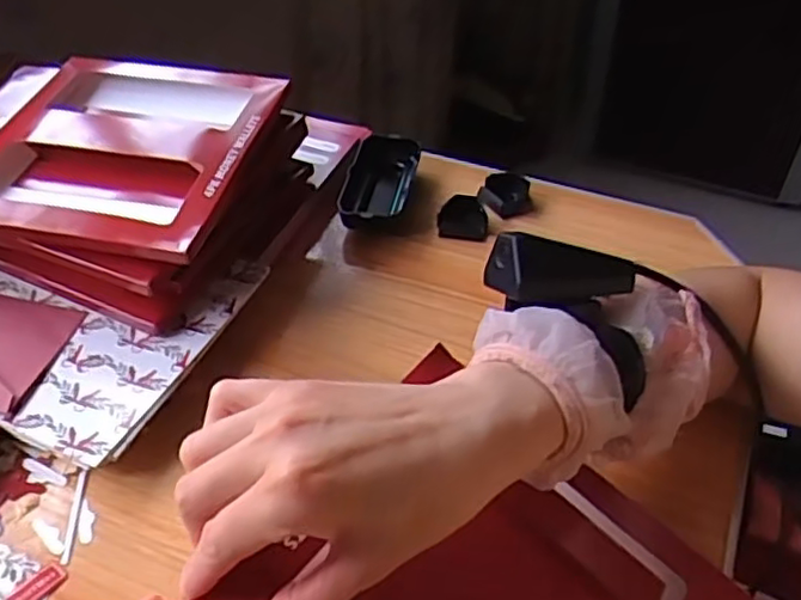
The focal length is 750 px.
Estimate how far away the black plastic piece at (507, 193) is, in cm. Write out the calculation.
Edge pixels: (477, 196), (530, 196)
Actual size ≈ 4.3 cm
Size in the image = 530 - 477 = 53 px
Depth = focal length * actual size / size in the image = 750 * 4.3 / 53 = 60.8 cm
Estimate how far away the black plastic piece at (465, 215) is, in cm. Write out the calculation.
Edge pixels: (436, 218), (488, 218)
Actual size ≈ 4.1 cm
Size in the image = 488 - 436 = 52 px
Depth = focal length * actual size / size in the image = 750 * 4.1 / 52 = 59.1 cm
